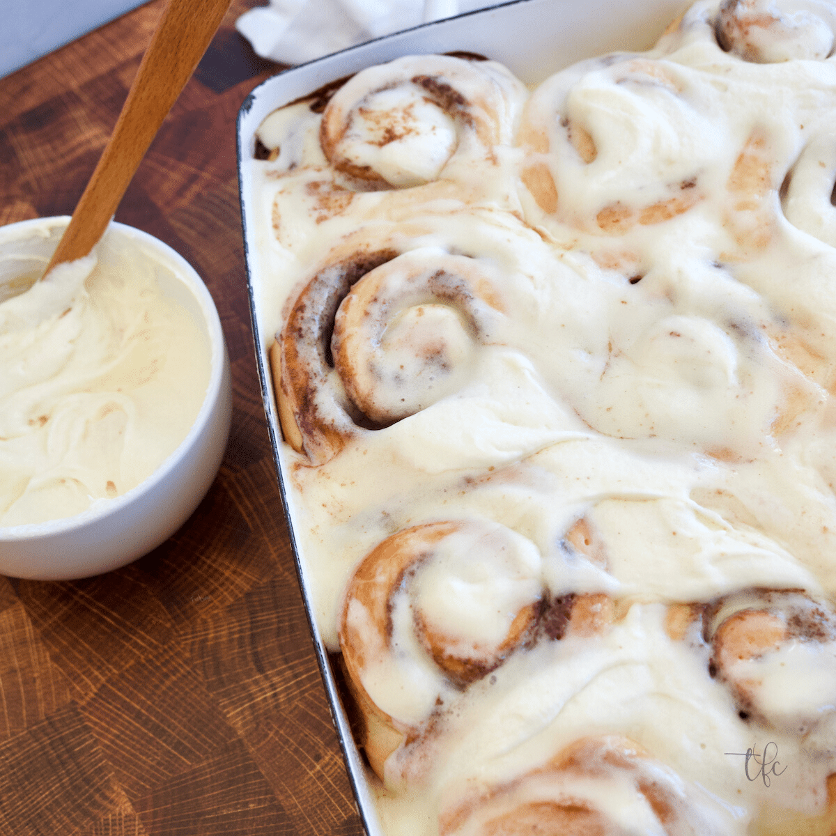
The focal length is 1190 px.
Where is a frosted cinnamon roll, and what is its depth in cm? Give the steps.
Pixel: (442, 623)
Endpoints: (352, 690), (538, 552)
Size in the image = √((538 - 352)² + (690 - 552)²) = 232 px
Actual size ≈ 7.0 cm
Distance from the camera = focal length × actual size / size in the image = 1190 × 7.0 / 232 = 35.9 cm
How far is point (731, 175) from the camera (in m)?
0.418
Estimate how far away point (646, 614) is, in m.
0.356
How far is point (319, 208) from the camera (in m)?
0.451
